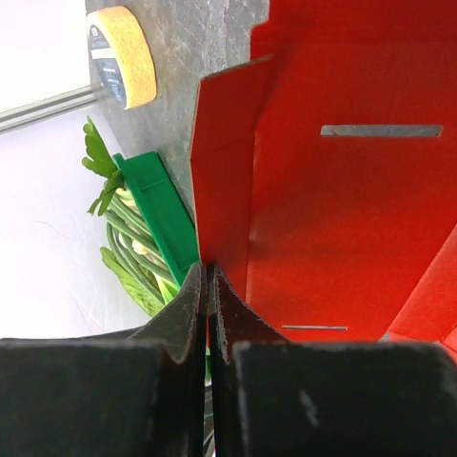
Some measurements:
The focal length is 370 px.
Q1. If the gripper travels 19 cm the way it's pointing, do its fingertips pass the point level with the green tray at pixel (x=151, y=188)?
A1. No

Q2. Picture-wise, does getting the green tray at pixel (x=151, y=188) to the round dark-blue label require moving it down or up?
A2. Up

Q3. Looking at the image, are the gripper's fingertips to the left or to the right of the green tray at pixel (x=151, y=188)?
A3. Right

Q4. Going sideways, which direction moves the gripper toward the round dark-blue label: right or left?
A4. Left

